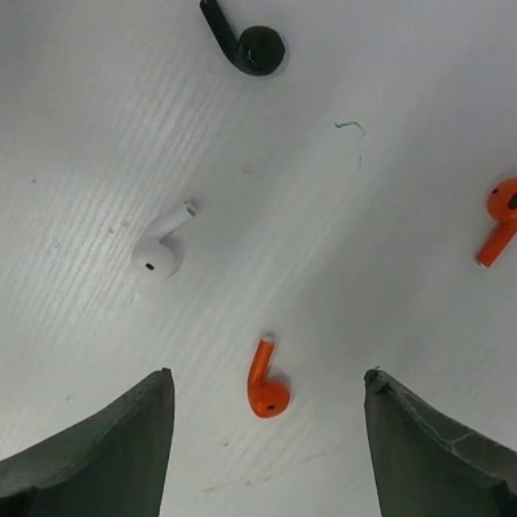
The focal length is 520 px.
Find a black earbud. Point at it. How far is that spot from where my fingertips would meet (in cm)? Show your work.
Where the fingertips would meet: at (269, 380), depth ≈ 14.9 cm
Black earbud: at (256, 52), depth ≈ 17.1 cm
Ahead = object depth - fingertip depth = 17.1 - 14.9 = 2.2 cm
Right of the fingertips ≈ -0.5 cm
Down from the fingertips ≈ -10.6 cm
Straight-line distance = √(ahead² + right² + down²) = √(2.2² + (-0.5)² + (-10.6)²) = 10.8 cm
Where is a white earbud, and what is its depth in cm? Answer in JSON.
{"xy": [152, 259], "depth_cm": 20.1}
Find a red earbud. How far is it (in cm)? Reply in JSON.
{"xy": [508, 203], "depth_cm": 17.2}
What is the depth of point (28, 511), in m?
0.060
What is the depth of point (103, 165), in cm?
19.4
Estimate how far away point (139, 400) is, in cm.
11.6
